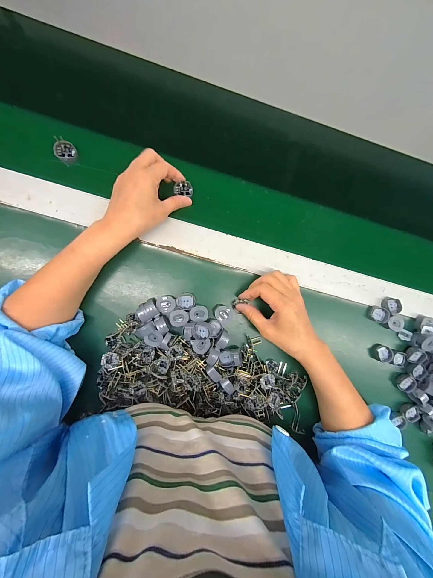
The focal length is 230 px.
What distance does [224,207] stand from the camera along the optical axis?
381 millimetres

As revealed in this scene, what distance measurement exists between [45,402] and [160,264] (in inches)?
8.57

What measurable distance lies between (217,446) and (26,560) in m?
0.173

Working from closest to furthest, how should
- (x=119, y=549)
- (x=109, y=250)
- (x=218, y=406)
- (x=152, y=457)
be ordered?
(x=119, y=549)
(x=152, y=457)
(x=109, y=250)
(x=218, y=406)

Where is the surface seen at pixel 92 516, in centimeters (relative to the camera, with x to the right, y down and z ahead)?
(-8.7, 15.9, 16.2)

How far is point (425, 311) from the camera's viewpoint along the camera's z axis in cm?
41.6

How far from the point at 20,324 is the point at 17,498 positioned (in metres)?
0.173

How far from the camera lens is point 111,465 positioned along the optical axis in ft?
0.614

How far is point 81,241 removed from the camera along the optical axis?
0.298 m

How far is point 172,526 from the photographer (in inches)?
7.47

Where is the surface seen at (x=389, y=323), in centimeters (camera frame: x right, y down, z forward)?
(29.1, 5.8, 38.9)

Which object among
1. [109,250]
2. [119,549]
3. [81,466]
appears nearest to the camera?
[119,549]

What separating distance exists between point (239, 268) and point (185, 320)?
0.119 metres

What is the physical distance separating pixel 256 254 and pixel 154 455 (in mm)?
296

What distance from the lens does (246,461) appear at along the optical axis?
0.262 m

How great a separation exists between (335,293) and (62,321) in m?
0.417

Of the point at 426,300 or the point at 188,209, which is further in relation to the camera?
the point at 426,300

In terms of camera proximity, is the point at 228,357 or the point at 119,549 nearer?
the point at 119,549

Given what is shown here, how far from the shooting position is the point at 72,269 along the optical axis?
11.40 inches

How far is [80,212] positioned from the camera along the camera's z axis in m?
0.344

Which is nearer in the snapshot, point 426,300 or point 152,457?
point 152,457

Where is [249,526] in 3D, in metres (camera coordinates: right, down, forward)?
(0.028, 0.204, 0.198)

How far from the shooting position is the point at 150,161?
32.7 cm
